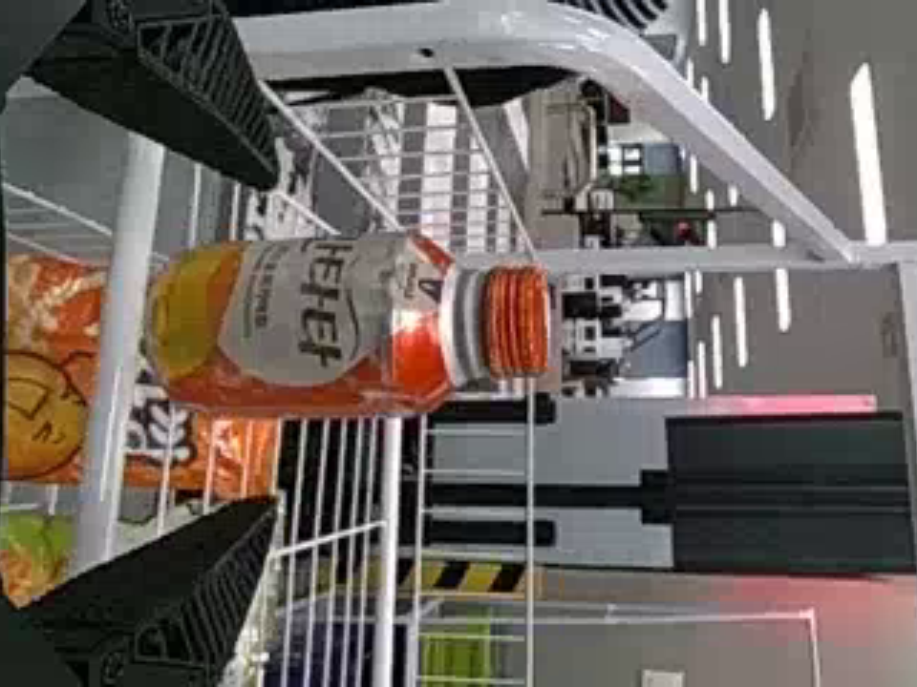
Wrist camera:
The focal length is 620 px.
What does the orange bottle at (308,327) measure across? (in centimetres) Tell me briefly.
Width-wise, the orange bottle at (308,327) comes in at 5.6 cm.
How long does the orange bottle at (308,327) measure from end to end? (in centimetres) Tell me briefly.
The span of the orange bottle at (308,327) along its longest direction is 12.9 cm.
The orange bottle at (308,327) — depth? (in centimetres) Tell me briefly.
The camera sees the orange bottle at (308,327) at a depth of 18.9 cm.
